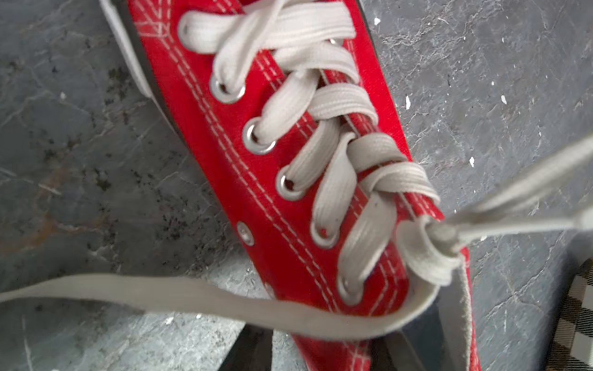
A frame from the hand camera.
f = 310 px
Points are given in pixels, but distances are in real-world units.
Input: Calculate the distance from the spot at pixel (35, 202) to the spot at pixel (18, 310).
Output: As the crow flies, the spot at pixel (35, 202) to the spot at pixel (18, 310) is 3.3 cm.
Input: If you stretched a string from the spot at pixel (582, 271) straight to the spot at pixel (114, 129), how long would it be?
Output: Between the spot at pixel (582, 271) and the spot at pixel (114, 129), the distance is 31.6 cm.
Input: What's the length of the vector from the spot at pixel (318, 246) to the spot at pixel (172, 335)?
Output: The actual distance between the spot at pixel (318, 246) and the spot at pixel (172, 335) is close to 8.4 cm.
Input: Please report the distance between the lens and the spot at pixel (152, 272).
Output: The distance from the camera to the spot at pixel (152, 272) is 13.0 cm.
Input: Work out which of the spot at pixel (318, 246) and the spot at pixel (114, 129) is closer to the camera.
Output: Between the spot at pixel (318, 246) and the spot at pixel (114, 129), the lens is nearest to the spot at pixel (318, 246).
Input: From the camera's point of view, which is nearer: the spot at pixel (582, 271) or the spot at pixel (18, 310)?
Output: Comparing the spot at pixel (582, 271) and the spot at pixel (18, 310), the smaller distance from the camera belongs to the spot at pixel (18, 310).
